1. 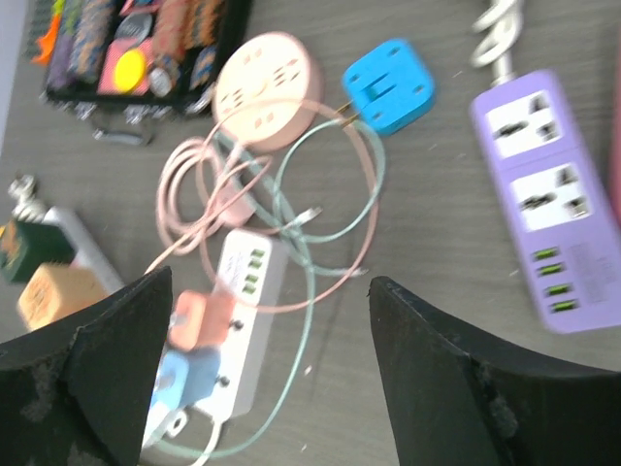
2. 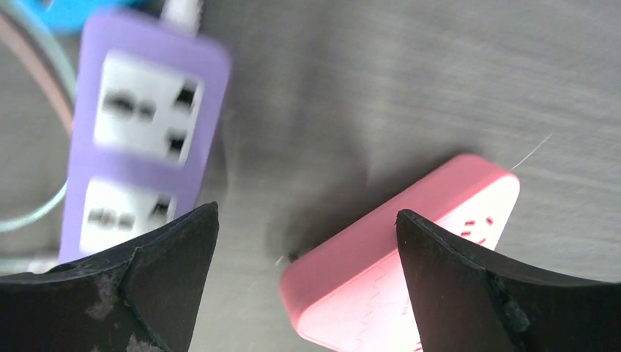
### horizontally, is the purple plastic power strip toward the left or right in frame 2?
left

